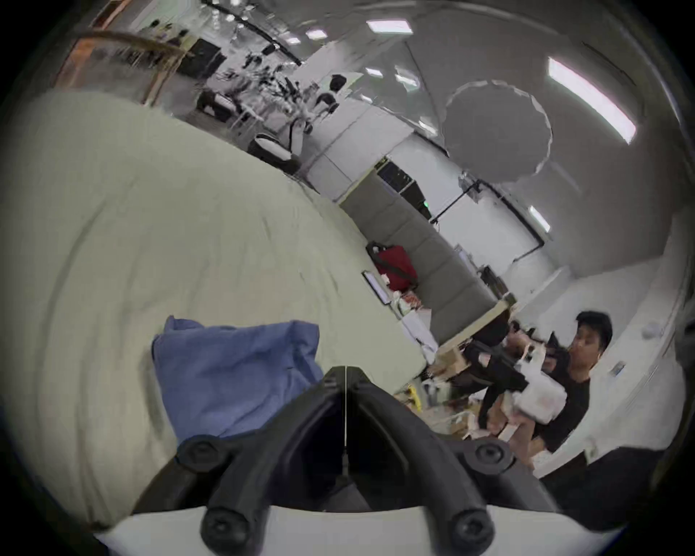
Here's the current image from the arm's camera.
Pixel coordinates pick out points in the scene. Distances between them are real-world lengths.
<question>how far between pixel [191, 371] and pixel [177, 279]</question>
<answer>135 millimetres</answer>
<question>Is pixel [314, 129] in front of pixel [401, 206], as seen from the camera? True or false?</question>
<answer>false</answer>
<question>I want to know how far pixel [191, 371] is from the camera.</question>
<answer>170 millimetres</answer>
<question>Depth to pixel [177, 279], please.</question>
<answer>228 millimetres</answer>
